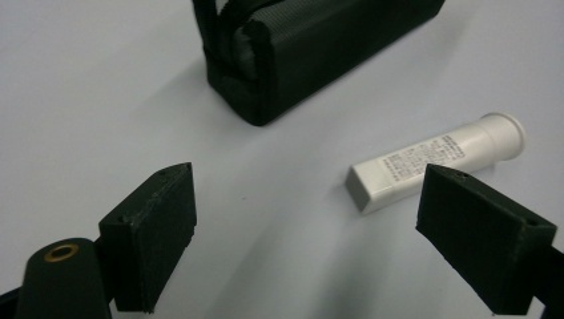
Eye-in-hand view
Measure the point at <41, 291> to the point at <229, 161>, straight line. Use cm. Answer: roughly 10.7 centimetres
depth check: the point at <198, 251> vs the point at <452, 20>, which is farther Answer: the point at <452, 20>
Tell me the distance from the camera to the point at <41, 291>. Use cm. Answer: roughly 4.9 centimetres
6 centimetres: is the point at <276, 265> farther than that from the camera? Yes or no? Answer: yes
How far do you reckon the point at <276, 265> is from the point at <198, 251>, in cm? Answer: roughly 3.5 centimetres
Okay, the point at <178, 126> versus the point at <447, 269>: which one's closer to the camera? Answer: the point at <447, 269>
